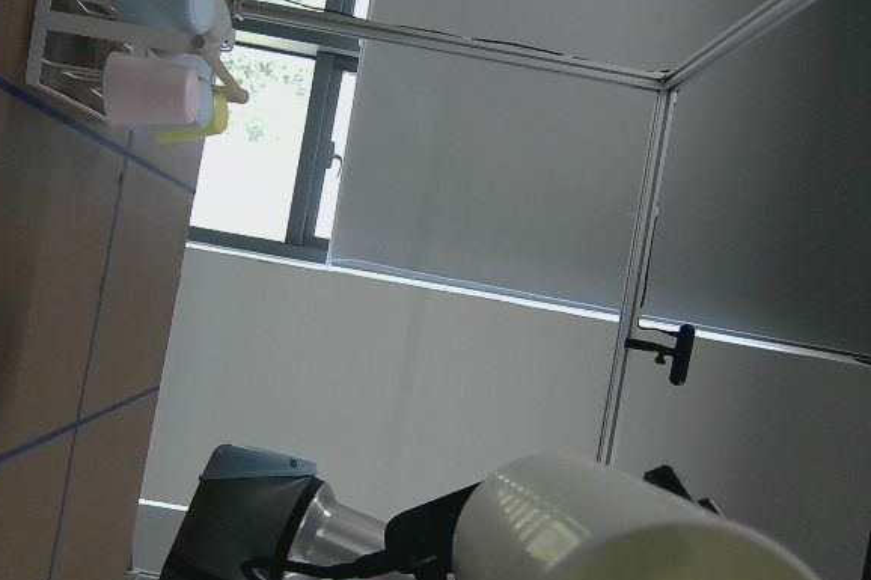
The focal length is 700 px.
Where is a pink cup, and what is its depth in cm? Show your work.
Location: (149, 92)
Edges: (104, 88), (198, 88)
Apparent span = 198 − 104 = 94 px
True span ≈ 9.2 cm
Depth = focal length × true span ÷ apparent span = 700 × 9.2 ÷ 94 = 68.5 cm
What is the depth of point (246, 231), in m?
2.780
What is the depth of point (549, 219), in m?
2.616
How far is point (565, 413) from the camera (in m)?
2.550
